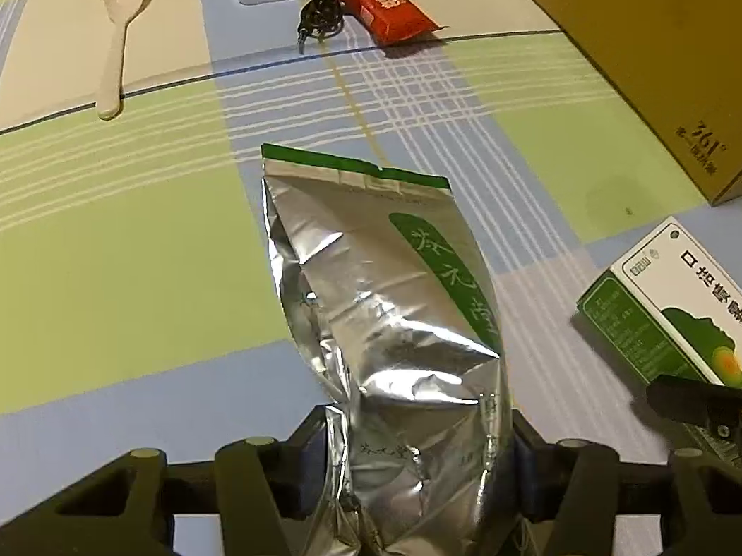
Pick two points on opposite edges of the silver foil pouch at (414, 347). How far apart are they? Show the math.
Real span ≈ 5.2 cm
Edge pixels: (306, 359), (501, 339)
Apparent span = √((501 − 306)² + (359 − 339)²) = 196 px
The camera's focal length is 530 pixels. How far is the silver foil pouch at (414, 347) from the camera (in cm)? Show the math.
Depth = focal length × real span / apparent span = 530 × 5.2 / 196 = 14.1 cm
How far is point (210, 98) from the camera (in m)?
0.260
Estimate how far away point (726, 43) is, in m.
0.238
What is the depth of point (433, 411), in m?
0.126
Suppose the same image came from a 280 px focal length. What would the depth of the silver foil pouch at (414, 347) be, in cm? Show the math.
Depth = focal length × real span / apparent span = 280 × 5.2 / 196 = 7.4 cm
